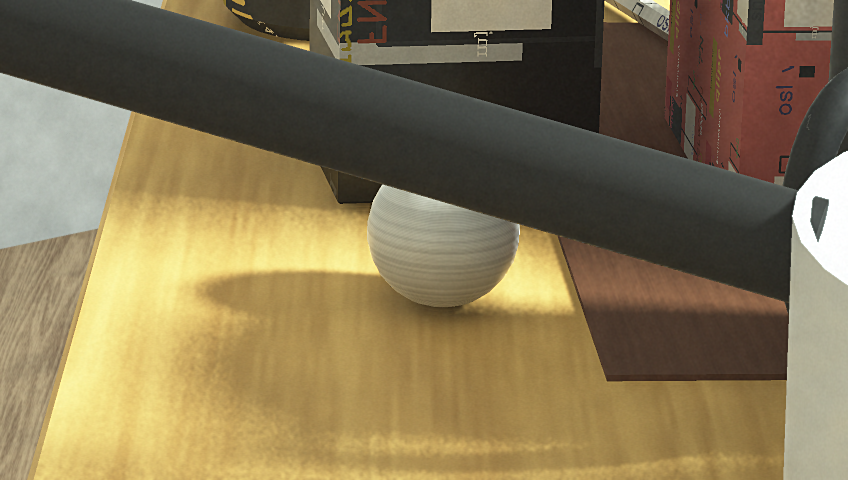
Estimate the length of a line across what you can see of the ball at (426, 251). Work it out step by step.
Actual size ≈ 3.7 cm
Endpoints: (367, 234), (505, 274)
Size in pixels = √((505 − 367)² + (274 − 234)²) = 144 px
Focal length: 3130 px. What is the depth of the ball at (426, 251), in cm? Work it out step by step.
Depth = focal length × actual size ÷ size in pixels = 3130 × 3.7 ÷ 144 = 80.4 cm
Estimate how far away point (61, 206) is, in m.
3.657
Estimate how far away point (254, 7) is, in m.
1.062
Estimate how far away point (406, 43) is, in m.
0.880
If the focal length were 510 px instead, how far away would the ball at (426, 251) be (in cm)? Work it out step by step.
Depth = focal length × actual size ÷ size in pixels = 510 × 3.7 ÷ 144 = 13.1 cm
